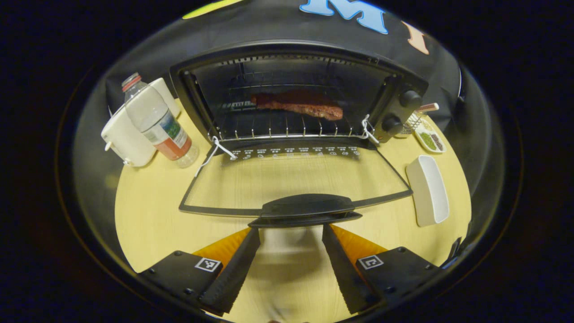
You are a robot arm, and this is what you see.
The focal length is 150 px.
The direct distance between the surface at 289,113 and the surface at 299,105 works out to 2 cm.
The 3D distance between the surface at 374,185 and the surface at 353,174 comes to 4 cm.
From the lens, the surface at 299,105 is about 19 cm away.
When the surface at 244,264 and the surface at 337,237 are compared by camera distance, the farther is the surface at 337,237.
